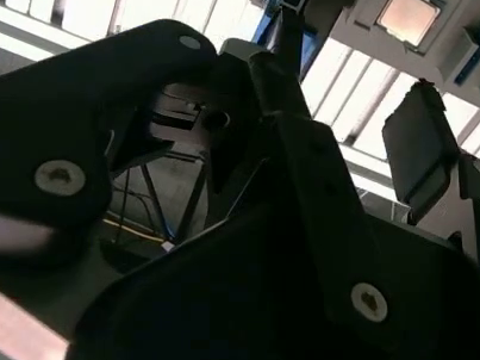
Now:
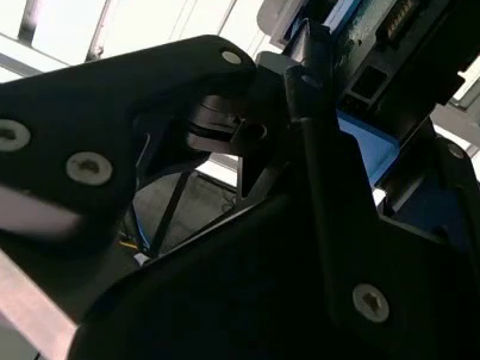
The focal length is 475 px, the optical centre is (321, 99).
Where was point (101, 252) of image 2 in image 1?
on the gripper
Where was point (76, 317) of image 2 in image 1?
on the gripper
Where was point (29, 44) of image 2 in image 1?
[59, 27]
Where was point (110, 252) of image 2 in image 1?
on the gripper
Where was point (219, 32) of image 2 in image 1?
[214, 5]
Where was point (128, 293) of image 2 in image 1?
on the gripper
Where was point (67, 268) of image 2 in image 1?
on the gripper
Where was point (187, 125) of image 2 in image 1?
moved
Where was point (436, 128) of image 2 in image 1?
[404, 75]
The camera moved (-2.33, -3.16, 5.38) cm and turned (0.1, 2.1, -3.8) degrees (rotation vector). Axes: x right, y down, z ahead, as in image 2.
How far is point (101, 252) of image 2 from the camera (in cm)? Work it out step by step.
In image 1: it moves with the camera, so can't triangulate
Estimated depth ~ 6.7 cm
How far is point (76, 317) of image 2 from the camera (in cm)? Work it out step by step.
In image 1: it moves with the camera, so can't triangulate
Estimated depth ~ 5.8 cm
